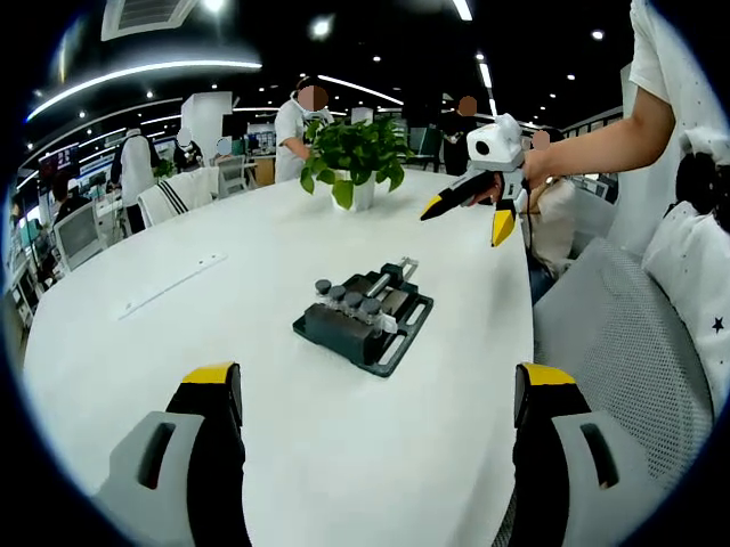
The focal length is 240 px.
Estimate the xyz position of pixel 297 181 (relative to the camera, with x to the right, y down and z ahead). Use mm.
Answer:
(-436, -501, 1317)

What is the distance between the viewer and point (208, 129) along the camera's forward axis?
385.7 centimetres

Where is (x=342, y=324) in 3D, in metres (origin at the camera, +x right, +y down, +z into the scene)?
(-0.029, 0.060, 0.244)

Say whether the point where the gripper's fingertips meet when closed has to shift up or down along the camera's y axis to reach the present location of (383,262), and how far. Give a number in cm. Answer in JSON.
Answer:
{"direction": "up", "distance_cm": 6.5}

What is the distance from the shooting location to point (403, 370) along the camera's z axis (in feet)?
0.796

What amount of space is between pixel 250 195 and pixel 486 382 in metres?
1.171

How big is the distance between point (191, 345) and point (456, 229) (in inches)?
26.09

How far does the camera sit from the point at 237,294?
349 millimetres

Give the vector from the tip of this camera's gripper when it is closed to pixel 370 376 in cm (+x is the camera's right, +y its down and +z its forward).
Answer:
(-0.4, 5.8, 12.0)

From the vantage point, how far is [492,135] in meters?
0.268

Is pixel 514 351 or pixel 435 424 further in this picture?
pixel 514 351

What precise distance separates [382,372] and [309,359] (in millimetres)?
84

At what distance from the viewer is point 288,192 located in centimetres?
105.3

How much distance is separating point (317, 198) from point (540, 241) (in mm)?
1031

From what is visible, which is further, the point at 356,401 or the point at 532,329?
the point at 532,329

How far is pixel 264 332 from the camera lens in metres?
0.283

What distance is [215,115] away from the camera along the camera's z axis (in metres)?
3.852

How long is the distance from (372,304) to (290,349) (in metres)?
0.114

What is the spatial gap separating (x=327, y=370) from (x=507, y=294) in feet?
1.045

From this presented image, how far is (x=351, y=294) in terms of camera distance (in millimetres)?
257

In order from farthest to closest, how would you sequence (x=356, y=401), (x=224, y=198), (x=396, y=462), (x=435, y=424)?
1. (x=224, y=198)
2. (x=356, y=401)
3. (x=435, y=424)
4. (x=396, y=462)

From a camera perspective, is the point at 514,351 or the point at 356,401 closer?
the point at 356,401

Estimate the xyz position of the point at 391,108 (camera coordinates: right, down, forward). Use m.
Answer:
(0.509, -3.831, 4.941)

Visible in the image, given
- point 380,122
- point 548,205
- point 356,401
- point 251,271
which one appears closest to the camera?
point 356,401

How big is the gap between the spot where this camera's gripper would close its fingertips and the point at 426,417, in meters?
0.124

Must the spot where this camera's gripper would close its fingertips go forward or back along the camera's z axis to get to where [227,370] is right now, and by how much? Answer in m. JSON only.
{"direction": "back", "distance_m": 0.030}

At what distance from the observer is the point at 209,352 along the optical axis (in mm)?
239
